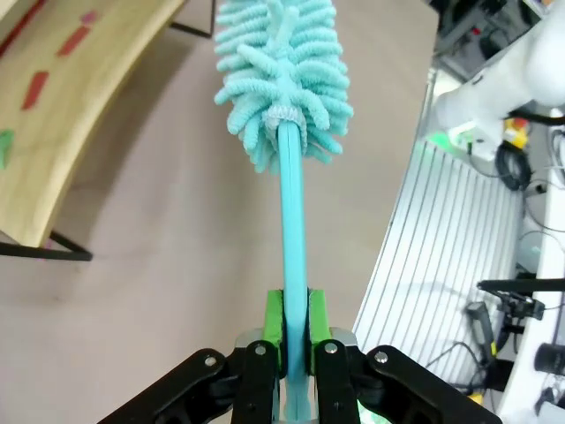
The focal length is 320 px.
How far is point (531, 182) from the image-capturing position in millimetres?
762

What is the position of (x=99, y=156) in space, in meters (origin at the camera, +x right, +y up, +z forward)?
(-0.279, 0.090, 0.413)

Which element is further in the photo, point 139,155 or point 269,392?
point 139,155

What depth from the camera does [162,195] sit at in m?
0.427

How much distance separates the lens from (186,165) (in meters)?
0.440

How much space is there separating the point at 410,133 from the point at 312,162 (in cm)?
20.0

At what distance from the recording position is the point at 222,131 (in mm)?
459

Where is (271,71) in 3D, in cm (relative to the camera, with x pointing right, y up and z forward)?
(-0.7, 6.3, 12.8)

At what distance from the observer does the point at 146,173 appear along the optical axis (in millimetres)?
426

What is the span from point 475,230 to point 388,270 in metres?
0.279

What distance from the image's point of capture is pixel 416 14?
0.597 metres

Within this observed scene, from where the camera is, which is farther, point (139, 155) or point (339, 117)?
point (139, 155)

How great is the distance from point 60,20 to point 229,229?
0.371 m

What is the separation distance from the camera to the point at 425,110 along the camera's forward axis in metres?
0.727

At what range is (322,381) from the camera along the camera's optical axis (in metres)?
0.087

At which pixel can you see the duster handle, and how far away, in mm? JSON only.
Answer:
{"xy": [291, 230], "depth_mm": 129}

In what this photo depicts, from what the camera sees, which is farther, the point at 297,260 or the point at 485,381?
the point at 485,381

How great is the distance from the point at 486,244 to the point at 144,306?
30.65 inches
